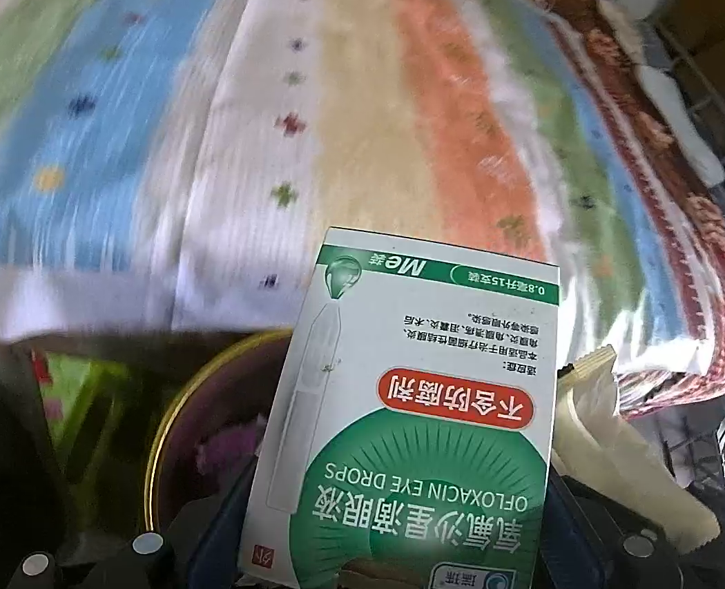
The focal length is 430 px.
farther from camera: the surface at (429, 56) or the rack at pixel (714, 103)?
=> rack at pixel (714, 103)
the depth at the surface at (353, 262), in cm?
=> 12.2
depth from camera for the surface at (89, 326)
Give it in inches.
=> 8.9
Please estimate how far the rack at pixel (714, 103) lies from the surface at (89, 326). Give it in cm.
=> 140.0
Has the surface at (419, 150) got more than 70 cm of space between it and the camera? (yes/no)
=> No
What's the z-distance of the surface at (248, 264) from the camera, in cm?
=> 24.0
